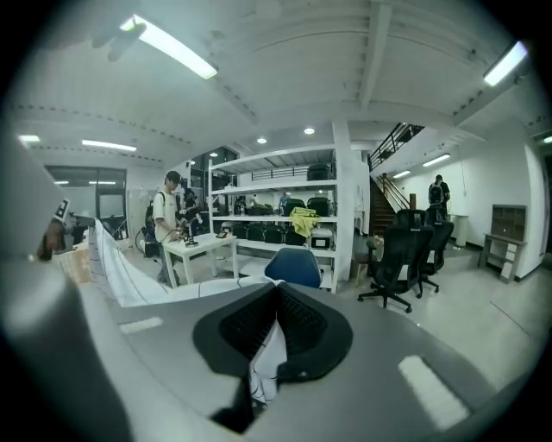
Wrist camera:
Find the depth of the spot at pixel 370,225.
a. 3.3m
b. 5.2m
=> a
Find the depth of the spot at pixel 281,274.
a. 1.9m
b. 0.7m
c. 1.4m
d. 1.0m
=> d
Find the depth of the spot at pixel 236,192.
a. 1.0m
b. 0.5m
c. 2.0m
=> c
